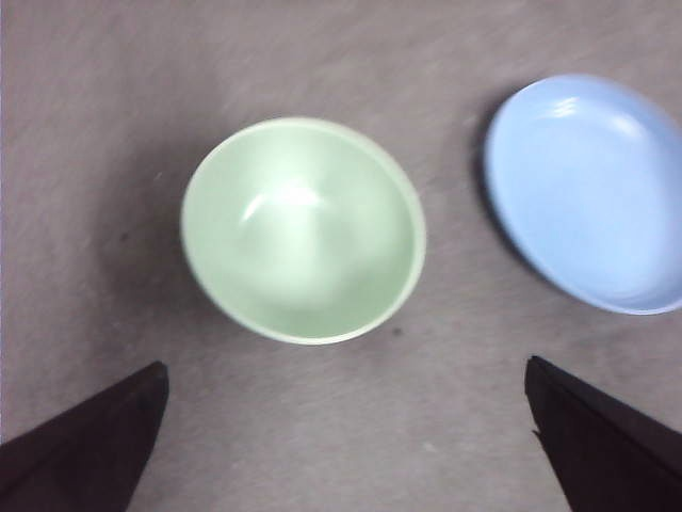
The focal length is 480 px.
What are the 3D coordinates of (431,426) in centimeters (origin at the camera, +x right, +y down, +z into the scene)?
(5.2, 10.8, 31.0)

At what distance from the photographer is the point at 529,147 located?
39.6 cm

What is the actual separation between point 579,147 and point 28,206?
0.409m

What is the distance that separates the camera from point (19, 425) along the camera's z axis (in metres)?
0.260

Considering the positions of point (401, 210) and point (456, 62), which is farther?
point (456, 62)

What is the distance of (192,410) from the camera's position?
0.282m

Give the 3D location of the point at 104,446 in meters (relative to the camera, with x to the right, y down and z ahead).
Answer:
(-0.048, 0.037, 0.096)

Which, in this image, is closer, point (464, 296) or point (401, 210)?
point (401, 210)

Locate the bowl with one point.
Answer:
[305, 228]

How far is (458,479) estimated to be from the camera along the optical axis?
0.303 m

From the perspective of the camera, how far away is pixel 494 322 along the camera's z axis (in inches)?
13.52

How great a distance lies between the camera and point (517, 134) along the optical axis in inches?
15.49

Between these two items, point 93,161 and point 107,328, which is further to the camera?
point 93,161

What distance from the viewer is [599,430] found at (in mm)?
91

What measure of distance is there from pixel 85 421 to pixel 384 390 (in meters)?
0.238

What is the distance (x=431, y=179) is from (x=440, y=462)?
200 millimetres

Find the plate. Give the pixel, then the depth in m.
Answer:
(591,193), 0.394 m

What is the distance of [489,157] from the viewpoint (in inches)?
14.31

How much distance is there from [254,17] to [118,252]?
21.6cm
